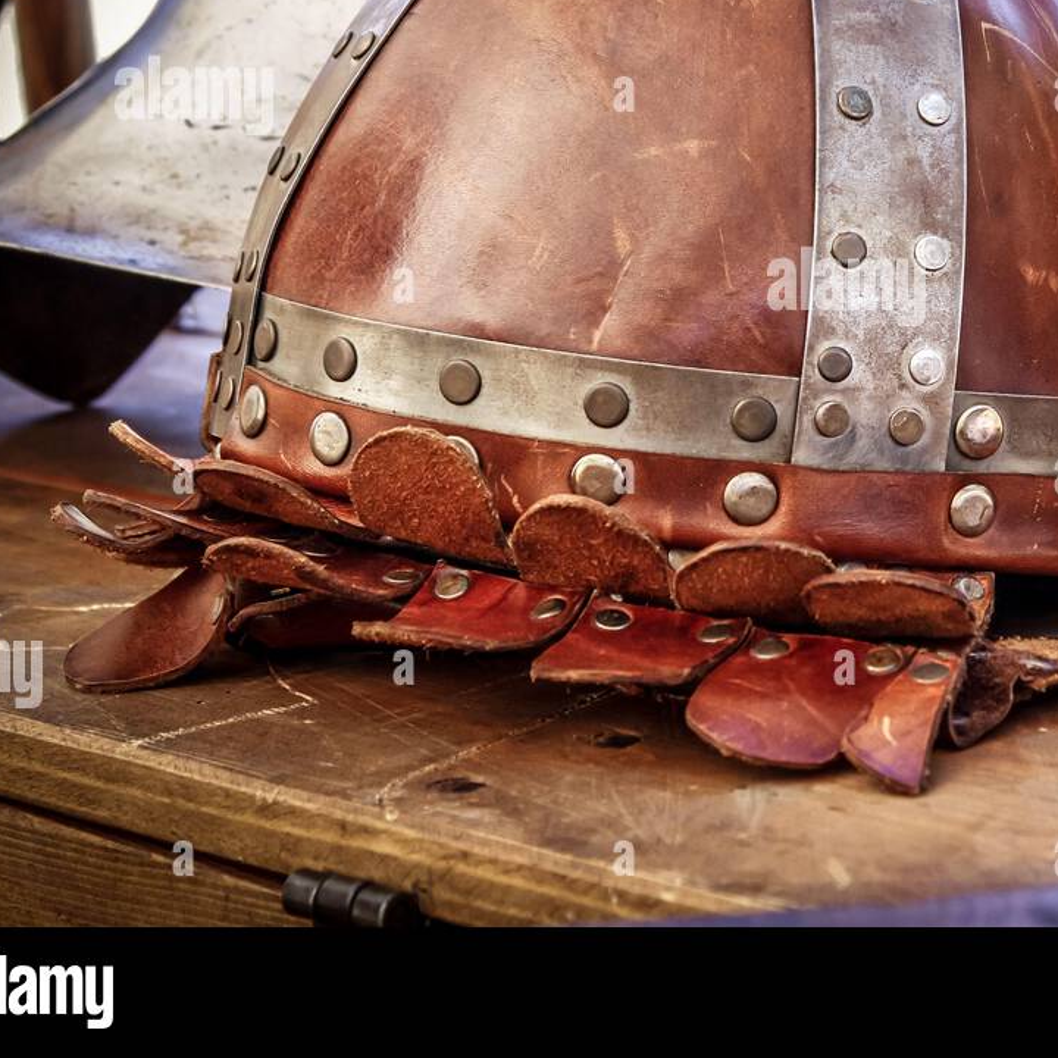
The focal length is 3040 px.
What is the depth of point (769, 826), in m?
0.606
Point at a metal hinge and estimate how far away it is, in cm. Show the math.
Position in the image: (348, 901)
Edge pixels: (284, 891), (426, 919)
Apparent span = √((426 − 284)² + (919 − 891)²) = 145 px
Actual span ≈ 2.9 cm
Distance from the camera = focal length × actual span / apparent span = 3040 × 2.9 / 145 = 60.8 cm
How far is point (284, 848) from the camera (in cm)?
62.0
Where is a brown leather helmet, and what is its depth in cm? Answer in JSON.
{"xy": [710, 297], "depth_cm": 67.7}
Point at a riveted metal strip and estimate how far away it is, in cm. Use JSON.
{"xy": [876, 149], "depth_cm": 68.9}
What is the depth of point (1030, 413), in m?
0.697
